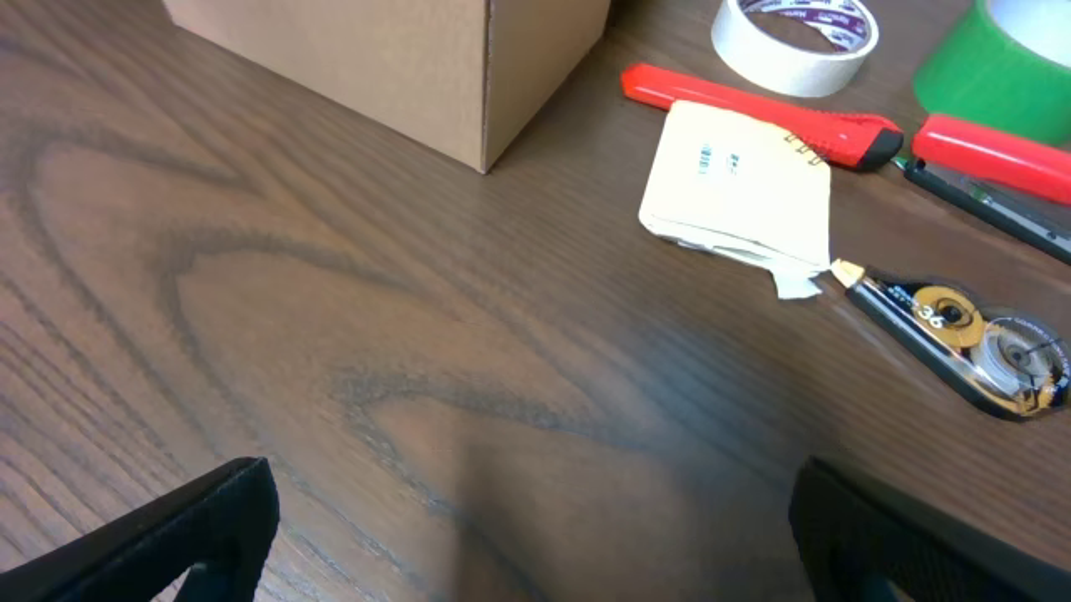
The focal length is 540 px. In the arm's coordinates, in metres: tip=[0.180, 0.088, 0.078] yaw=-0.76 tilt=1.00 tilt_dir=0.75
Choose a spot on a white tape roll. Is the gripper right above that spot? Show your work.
White tape roll: pixel (797, 72)
Where the gripper would land: (502, 562)
Gap right in the image ≈ 0.153 m
Gap up in the image ≈ 0.243 m
Image right, in the arm's axes = (cos(yaw), sin(yaw)) = (cos(-0.76), sin(-0.76)) = (0.725, -0.689)
Image up, in the arm's axes = (-sin(yaw), cos(yaw)) = (0.689, 0.725)
Move = gap right · image right + gap up · image up = 0.153 · (0.725, -0.689) + 0.243 · (0.689, 0.725) = (0.278, 0.071) m
Goal = tip + move = (0.180, 0.088) + (0.278, 0.071) = (0.458, 0.159) m
Length of the move = √(0.278² + 0.071²) = 0.287 m
Lined up (within 0.02 m)? 0.287 ≥ 0.02, so no
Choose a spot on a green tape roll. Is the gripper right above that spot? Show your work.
Green tape roll: pixel (988, 82)
Where the gripper would land: (502, 562)
Gap right in the image ≈ 0.243 m
Gap up in the image ≈ 0.224 m
Image right, in the arm's axes = (cos(yaw), sin(yaw)) = (cos(-0.76), sin(-0.76)) = (0.725, -0.689)
Image up, in the arm's axes = (-sin(yaw), cos(yaw)) = (0.689, 0.725)
Move = gap right · image right + gap up · image up = 0.243 · (0.725, -0.689) + 0.224 · (0.689, 0.725) = (0.331, -0.005) m
Goal = tip + move = (0.180, 0.088) + (0.331, -0.005) = (0.511, 0.083) m
Length of the move = √(0.331² + (-0.005)²) = 0.331 m
Lined up (within 0.02 m)? 0.331 ≥ 0.02, so no
